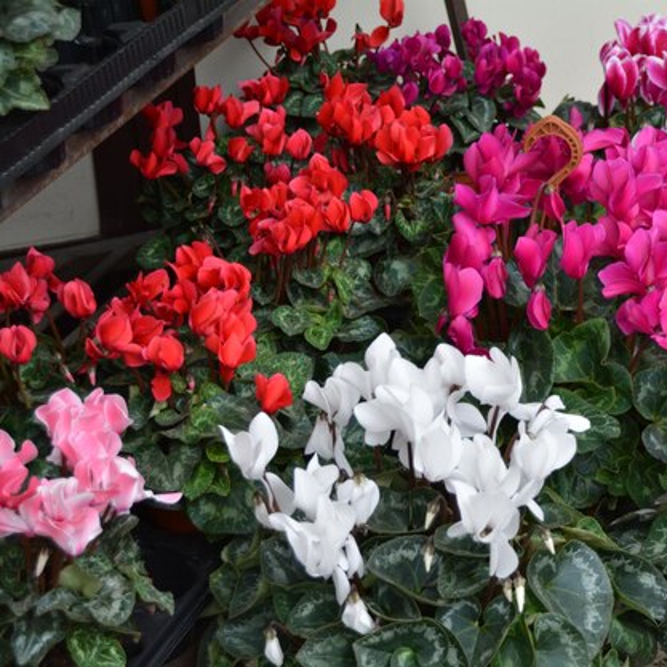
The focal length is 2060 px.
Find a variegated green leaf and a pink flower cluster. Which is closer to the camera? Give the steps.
Variegated green leaf: pixel (575, 591), depth ≈ 149.7 cm
Pink flower cluster: pixel (621, 234), depth ≈ 168.6 cm
Compare the depths: 149.7 < 168.6
Closer: variegated green leaf
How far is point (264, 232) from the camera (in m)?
1.772
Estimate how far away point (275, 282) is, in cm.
183.2
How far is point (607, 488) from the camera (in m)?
1.683
